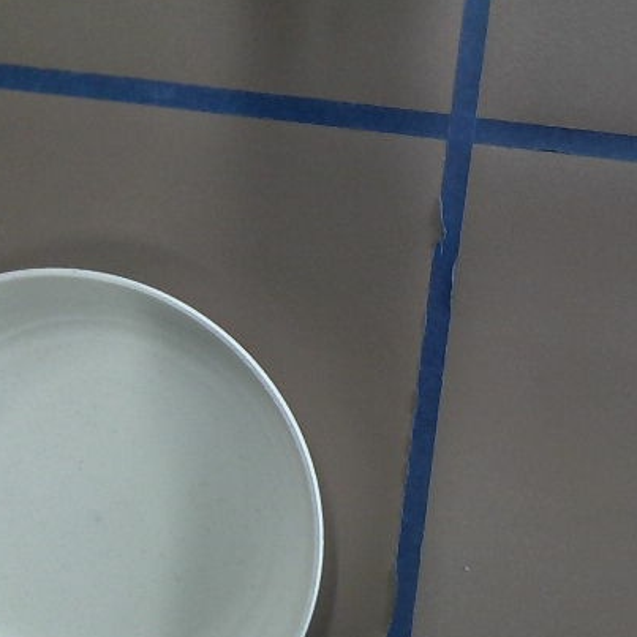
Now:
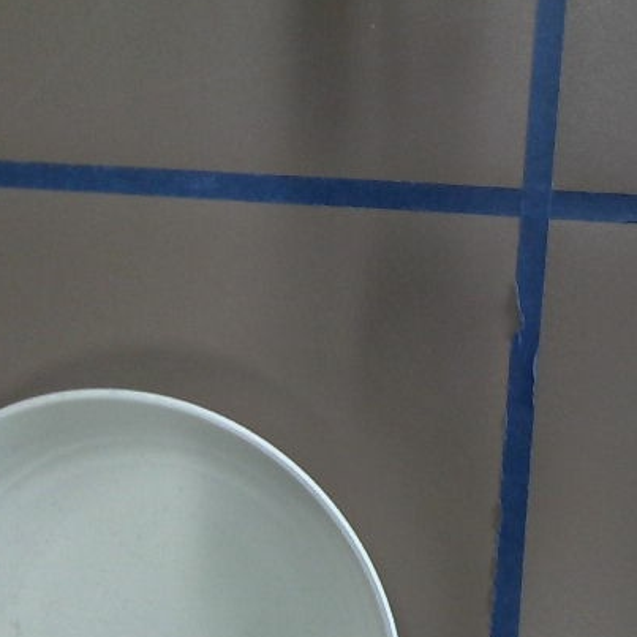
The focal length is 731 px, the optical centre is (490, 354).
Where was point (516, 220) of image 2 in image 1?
[443, 142]
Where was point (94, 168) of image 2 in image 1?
[62, 72]
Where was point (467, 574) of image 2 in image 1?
[386, 453]
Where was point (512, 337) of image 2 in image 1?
[435, 247]
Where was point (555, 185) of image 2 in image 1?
[479, 113]
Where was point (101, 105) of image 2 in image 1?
[71, 14]
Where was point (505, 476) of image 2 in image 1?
[423, 369]
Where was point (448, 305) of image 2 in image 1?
[379, 215]
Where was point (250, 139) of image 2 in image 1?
[207, 55]
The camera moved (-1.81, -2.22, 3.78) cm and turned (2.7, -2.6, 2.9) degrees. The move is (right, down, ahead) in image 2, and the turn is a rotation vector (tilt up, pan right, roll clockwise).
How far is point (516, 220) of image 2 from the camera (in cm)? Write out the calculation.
In image 1: (443, 142)
Lens distortion: small
With the camera's turn undone = (443, 142) rotated by (-2.7, 2.6, -2.9) degrees = (467, 181)
Parallax in x = 467 - 516 = -49 px
Pixels from centre = 467 - 490 = -23 px
Depth = (focal length × move right - pixels from centre × move ahead) / parallax = (731 × (-1.81) - (-23) × 3.78) / (-49) = (-1323.11 - (-86.94)) / (-49) = -1236.17 / (-49) = 25.2 cm
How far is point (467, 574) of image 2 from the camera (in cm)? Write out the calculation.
In image 1: (386, 453)
Lens distortion: small
With the camera's turn undone = (386, 453) rotated by (-2.7, 2.6, -2.9) degrees = (425, 492)
Parallax in y = 492 - 574 = -82 px
Pixels from centre = 492 - 354 = 138 px
Depth = (focal length × move down - pixels from centre × move ahead) / parallax = (731 × (-2.22) - 138 × 3.78) / (-82) = (-1622.82 - 521.64) / (-82) = -2144.46 / (-82) = 26.2 cm
